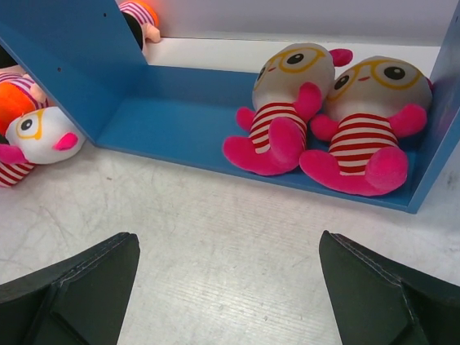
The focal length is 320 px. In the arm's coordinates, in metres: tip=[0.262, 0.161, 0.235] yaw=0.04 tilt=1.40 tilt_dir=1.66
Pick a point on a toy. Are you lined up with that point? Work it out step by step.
Toy: pixel (378, 101)
Going straight down, the gripper lands at: (280, 319)
Gap right in the picture ≈ 0.137 m
Gap up in the picture ≈ 0.213 m
Picture right, in the arm's axes = (cos(yaw), sin(yaw)) = (cos(0.04), sin(0.04)) = (0.999, 0.040)
Picture up, in the arm's axes = (-sin(yaw), cos(yaw)) = (-0.040, 0.999)
Move = gap right × picture right + gap up × picture up = 0.137 × (0.999, 0.040) + 0.213 × (-0.040, 0.999) = (0.128, 0.218) m
Target = tip + move = (0.262, 0.161) + (0.128, 0.218) = (0.390, 0.379) m
Distance to move = √(0.128² + 0.218²) = 0.253 m
Lined up (within 0.02 m)? 0.253 ≥ 0.02, so no
